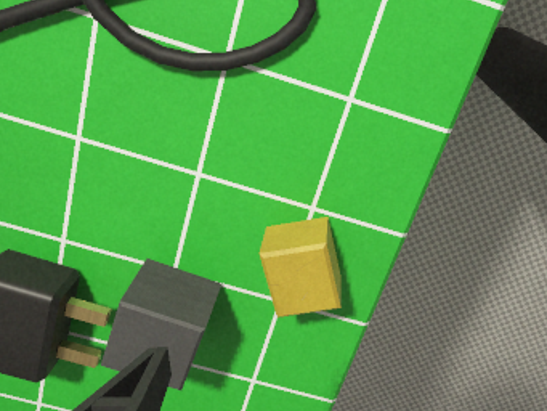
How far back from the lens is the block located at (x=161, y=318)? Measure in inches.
7.9 inches.
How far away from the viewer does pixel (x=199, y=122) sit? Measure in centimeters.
20.2 centimeters.
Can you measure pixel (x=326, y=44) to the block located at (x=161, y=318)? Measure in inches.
4.4 inches.
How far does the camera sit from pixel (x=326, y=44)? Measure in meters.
0.184 meters.
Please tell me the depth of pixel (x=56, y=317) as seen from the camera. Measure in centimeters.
22.1 centimeters.
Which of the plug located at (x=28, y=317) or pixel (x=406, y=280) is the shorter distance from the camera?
The plug located at (x=28, y=317).
